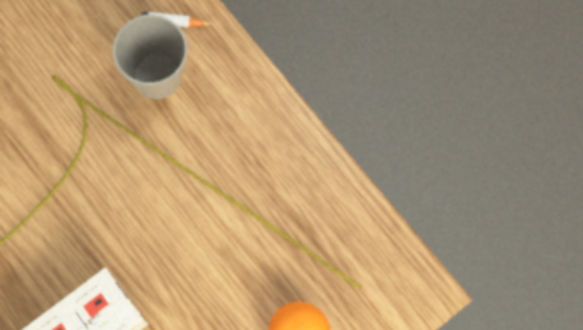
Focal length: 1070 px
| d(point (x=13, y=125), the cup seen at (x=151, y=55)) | 20 centimeters |
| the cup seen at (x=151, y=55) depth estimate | 136 centimeters |
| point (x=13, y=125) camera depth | 134 centimeters |
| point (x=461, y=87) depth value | 231 centimeters |
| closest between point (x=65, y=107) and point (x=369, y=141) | Point (x=65, y=107) |
